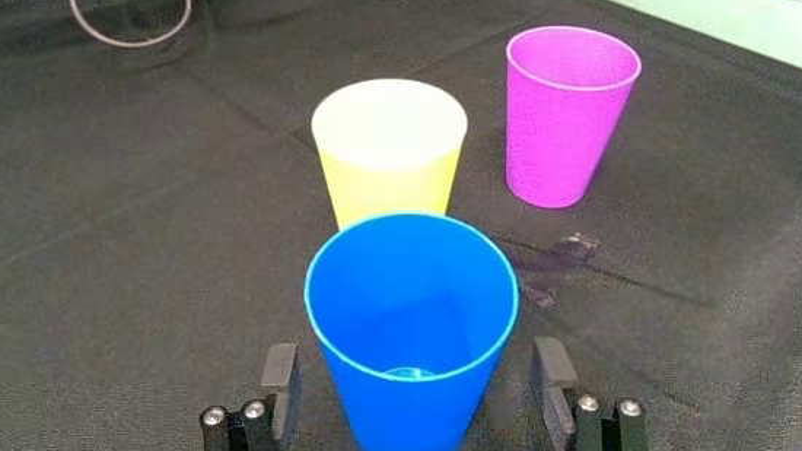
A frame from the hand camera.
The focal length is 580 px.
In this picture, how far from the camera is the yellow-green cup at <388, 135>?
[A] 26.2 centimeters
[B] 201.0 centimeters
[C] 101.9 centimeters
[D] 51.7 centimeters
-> [A] 26.2 centimeters
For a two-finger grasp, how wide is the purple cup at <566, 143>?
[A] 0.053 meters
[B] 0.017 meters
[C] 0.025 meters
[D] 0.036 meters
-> [A] 0.053 meters
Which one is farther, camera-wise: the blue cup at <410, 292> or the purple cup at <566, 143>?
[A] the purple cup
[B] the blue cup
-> [A] the purple cup
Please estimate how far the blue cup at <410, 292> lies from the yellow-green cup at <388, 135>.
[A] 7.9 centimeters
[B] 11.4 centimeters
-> [A] 7.9 centimeters
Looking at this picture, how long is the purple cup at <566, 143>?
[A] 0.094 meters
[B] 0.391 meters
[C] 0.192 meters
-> [A] 0.094 meters
